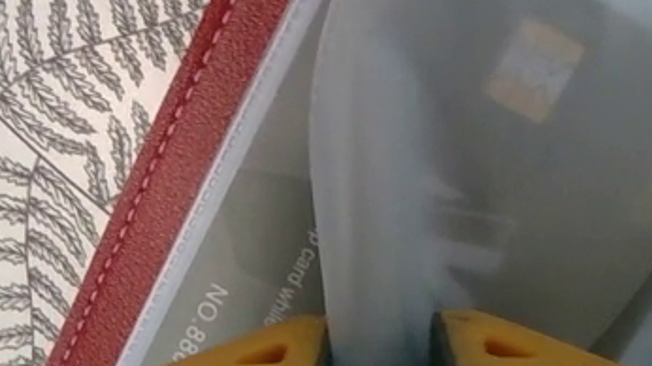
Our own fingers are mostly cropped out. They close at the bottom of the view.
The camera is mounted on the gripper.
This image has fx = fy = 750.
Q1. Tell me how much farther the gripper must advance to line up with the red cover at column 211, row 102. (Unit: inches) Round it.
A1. It's 1 in.

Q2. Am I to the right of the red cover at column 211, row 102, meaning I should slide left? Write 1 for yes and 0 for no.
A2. 1

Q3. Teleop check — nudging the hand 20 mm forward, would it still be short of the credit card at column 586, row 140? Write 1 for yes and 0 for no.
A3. 0

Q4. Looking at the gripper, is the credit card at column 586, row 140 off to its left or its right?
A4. I'm going with right.

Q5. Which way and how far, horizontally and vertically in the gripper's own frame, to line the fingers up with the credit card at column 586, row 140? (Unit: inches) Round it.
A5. Move the gripper 1 in to the right and 1 in up.

